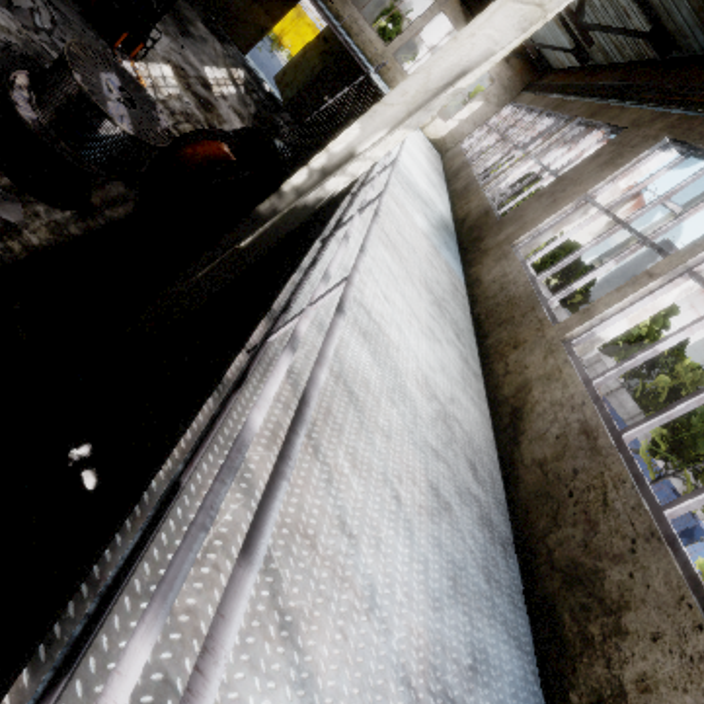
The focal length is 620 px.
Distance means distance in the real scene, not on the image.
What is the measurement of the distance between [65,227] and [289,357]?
829 centimetres

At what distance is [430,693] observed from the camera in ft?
8.89

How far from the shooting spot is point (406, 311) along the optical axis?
20.3ft

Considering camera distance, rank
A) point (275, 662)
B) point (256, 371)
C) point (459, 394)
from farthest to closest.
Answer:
point (459, 394) > point (256, 371) > point (275, 662)

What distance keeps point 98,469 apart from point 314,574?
5.33 m

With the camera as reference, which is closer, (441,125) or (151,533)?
(151,533)

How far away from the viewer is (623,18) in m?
14.5

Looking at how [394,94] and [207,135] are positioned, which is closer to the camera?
[394,94]

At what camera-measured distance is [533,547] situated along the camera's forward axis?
4.59m

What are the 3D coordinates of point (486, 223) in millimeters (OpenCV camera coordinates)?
(2629, -2606, 12702)

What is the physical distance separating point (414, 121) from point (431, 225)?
5122 mm

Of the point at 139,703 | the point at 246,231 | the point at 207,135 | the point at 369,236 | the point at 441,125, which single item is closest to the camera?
the point at 139,703

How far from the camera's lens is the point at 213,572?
2029mm

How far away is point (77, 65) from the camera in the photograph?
8.58 meters

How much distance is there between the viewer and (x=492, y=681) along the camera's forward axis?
3237 millimetres

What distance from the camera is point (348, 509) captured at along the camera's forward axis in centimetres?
300

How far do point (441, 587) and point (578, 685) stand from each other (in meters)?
0.93

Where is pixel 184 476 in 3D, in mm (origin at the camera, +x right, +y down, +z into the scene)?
(-535, 390, 1949)

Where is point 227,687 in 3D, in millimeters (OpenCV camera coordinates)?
(-367, 961, 1828)

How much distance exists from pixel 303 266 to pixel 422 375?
151cm

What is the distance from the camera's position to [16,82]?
8.69 metres

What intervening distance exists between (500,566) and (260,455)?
2284 millimetres
